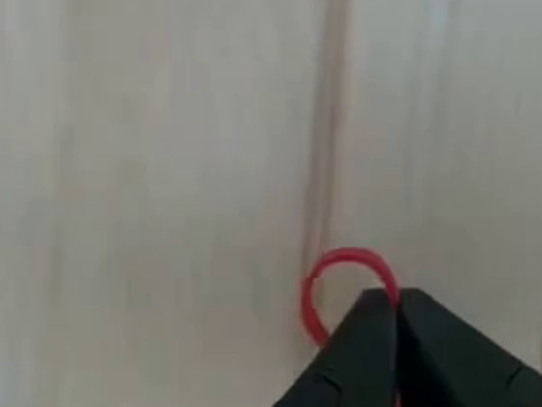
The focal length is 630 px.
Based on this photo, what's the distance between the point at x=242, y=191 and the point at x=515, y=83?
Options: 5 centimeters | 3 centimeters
5 centimeters
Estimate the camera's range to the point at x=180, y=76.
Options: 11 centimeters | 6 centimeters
11 centimeters
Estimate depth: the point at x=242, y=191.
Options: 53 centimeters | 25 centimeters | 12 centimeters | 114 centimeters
12 centimeters
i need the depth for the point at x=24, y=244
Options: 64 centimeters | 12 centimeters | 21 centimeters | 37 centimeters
12 centimeters
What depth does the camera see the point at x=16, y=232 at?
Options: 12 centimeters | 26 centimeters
12 centimeters
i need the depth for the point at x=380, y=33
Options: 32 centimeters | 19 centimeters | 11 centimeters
11 centimeters
